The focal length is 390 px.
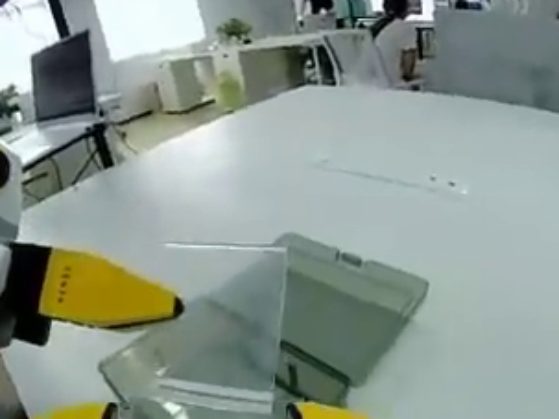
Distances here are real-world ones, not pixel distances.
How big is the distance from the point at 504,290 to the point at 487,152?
398 mm

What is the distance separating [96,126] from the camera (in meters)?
0.87

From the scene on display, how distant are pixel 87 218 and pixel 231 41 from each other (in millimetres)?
4308

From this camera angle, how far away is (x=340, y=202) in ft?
1.83

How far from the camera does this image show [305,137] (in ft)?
2.76

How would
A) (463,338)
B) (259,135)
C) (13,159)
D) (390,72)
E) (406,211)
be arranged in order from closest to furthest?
1. (13,159)
2. (463,338)
3. (406,211)
4. (259,135)
5. (390,72)

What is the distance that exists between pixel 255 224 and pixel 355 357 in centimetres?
29.3

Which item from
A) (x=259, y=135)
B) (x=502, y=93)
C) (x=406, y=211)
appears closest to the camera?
(x=406, y=211)

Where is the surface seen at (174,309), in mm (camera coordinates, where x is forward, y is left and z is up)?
(129, 36, -35)

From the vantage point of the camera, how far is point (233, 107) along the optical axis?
170.01 inches

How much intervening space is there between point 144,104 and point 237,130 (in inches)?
167.53

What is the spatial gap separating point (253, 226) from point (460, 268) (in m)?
0.28

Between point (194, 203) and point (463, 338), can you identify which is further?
point (194, 203)

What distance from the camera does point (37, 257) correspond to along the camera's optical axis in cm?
12.0

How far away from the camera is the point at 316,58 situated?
387.3 centimetres

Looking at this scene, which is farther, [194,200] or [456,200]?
[194,200]

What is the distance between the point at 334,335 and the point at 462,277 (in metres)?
0.17

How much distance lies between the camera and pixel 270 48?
4.09 meters

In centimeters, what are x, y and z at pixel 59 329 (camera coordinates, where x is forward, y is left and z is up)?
(37.4, 24.4, -13.7)

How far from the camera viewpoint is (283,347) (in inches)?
11.10

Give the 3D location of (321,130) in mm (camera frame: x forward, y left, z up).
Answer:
(879, -101, 180)

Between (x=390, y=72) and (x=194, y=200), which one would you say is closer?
(x=194, y=200)

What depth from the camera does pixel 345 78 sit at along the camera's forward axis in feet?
7.89
